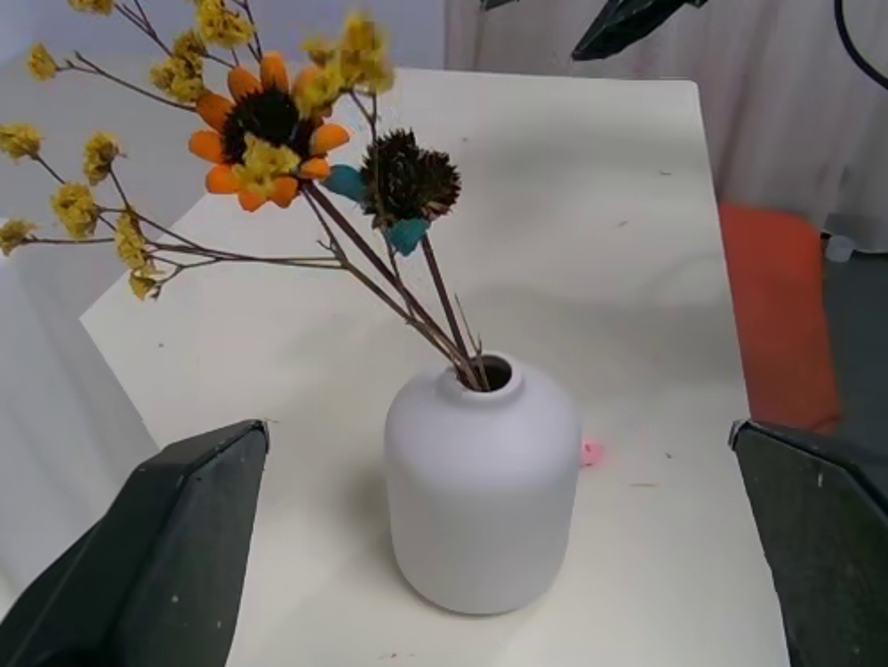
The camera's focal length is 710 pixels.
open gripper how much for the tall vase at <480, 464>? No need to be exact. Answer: I'd say 6 cm.
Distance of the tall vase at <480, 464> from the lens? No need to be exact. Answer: Estimated at 22 cm.
